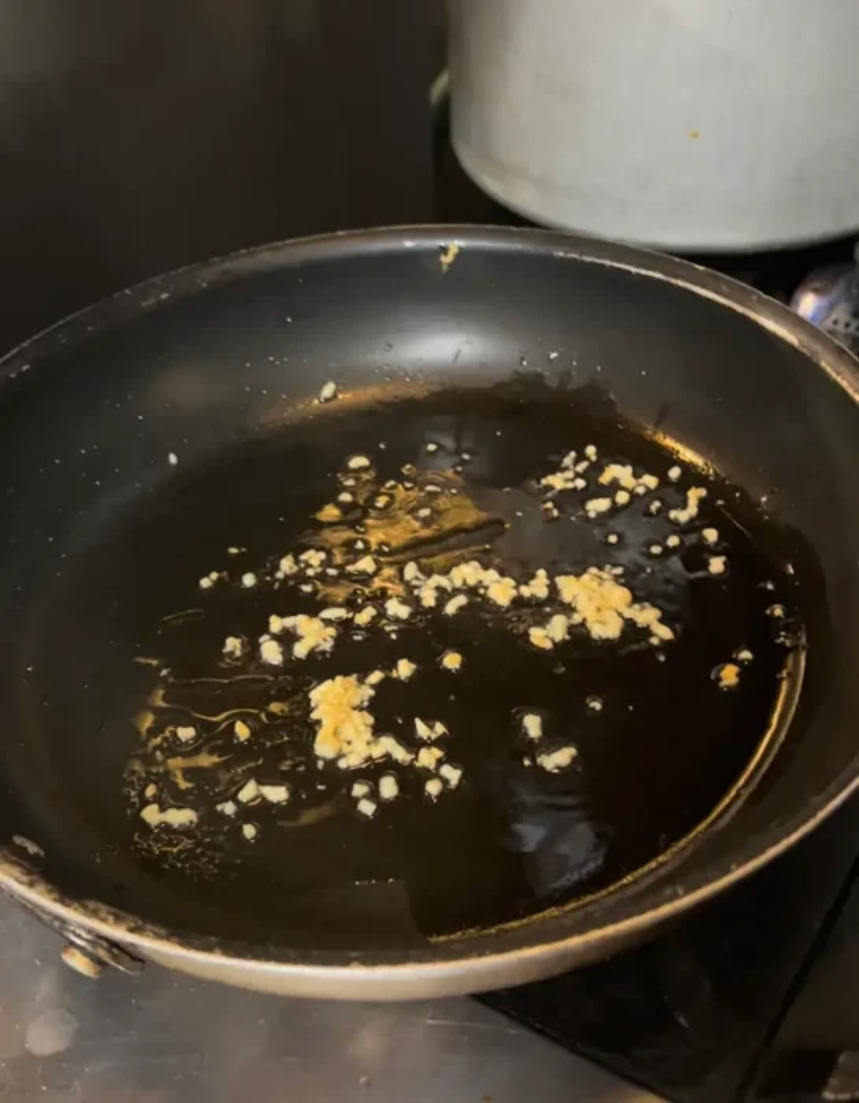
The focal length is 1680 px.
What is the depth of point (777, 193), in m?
0.550
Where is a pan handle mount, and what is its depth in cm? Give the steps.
Pixel: (87, 947)
Opposite edges: (19, 902), (136, 974)
Span in pixels = sqrt((136 - 19)**2 + (974 - 902)**2) = 137 px
True span ~ 3.6 cm
Distance = focal length * true span / span in pixels = 1680 * 3.6 / 137 = 44.1 cm
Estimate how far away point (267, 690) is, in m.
0.514
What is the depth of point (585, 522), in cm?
56.1
